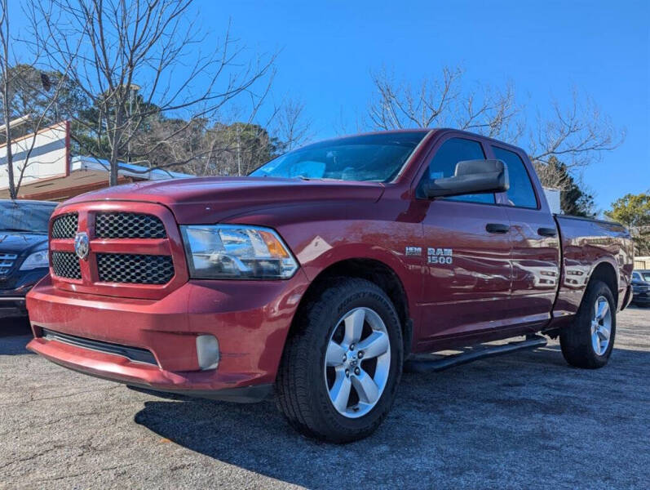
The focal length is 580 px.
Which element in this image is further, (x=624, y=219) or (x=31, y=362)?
(x=624, y=219)

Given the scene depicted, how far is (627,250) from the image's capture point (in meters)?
6.05

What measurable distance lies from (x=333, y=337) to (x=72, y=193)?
19.1 metres

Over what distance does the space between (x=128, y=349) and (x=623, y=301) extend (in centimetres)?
528

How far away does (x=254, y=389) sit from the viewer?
2584 millimetres

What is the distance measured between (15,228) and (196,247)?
5.37 m

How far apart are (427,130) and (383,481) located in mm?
2460

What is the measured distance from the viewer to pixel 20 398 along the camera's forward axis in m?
3.65

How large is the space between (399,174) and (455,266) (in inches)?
26.7

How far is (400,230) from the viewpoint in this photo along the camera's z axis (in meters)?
3.28

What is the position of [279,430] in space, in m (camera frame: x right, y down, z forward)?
(-0.24, 0.99, 3.09)

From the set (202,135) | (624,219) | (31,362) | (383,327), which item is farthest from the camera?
(624,219)

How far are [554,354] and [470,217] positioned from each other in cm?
317

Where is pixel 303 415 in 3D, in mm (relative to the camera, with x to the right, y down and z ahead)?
(-101, 806, 2744)

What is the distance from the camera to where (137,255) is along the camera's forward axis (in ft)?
8.91

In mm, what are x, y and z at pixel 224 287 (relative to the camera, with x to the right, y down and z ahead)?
(-442, 185, 2549)

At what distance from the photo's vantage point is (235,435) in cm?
300

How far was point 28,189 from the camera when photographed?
18547mm

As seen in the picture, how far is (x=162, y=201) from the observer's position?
2674 millimetres

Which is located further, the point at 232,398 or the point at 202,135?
the point at 202,135

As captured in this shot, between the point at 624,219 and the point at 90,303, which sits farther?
the point at 624,219

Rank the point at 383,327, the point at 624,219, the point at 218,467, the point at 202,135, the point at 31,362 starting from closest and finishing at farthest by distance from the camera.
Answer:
the point at 218,467
the point at 383,327
the point at 31,362
the point at 202,135
the point at 624,219

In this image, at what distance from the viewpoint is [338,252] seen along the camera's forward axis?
2.89m
